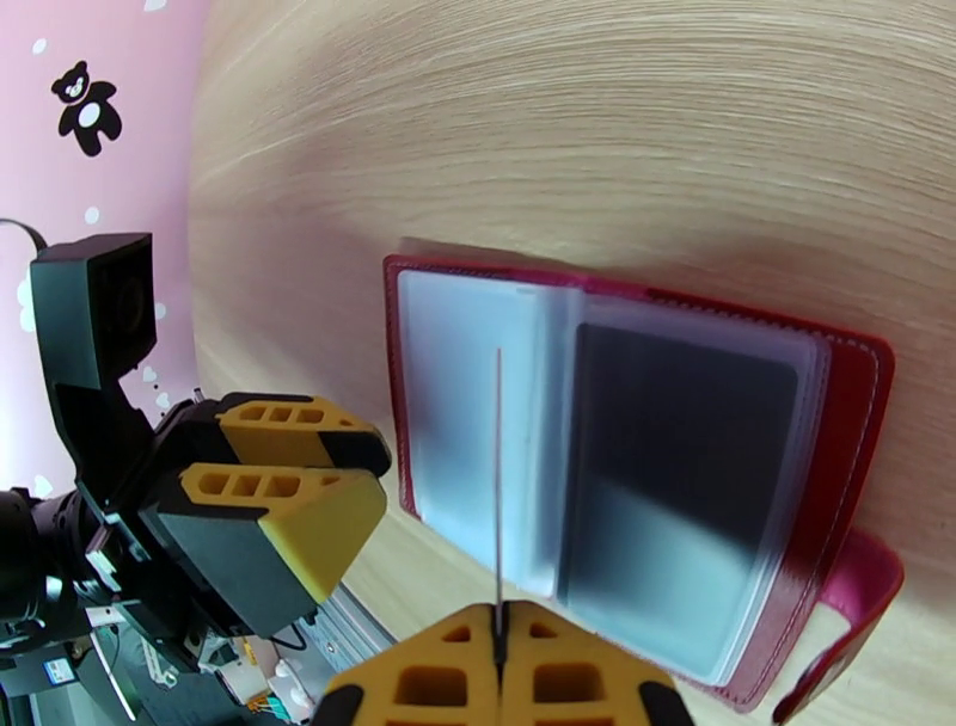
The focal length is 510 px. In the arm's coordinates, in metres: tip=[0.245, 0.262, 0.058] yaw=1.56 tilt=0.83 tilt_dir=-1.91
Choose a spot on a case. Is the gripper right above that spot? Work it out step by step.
Case: at (688, 440)
Spot straight below the gripper: (628, 542)
Error right in the image ≈ 0.013 m
Error up in the image ≈ 0.031 m
Image right, in the arm's axes = (cos(yaw), sin(yaw)) = (cos(1.56), sin(1.56)) = (0.011, 1.000)
Image up, in the arm's axes = (-sin(yaw), cos(yaw)) = (-1.000, 0.011)
Move = error right · image right + error up · image up = 0.013 · (0.011, 1.000) + 0.031 · (-1.000, 0.011) = (-0.031, 0.013) m
Goal = tip + move = (0.245, 0.262) + (-0.031, 0.013) = (0.214, 0.275) m
Length of the move = √((-0.031)² + 0.013²) = 0.034 m
Lined up (within 0.02 m)? 0.034 ≥ 0.02, so no
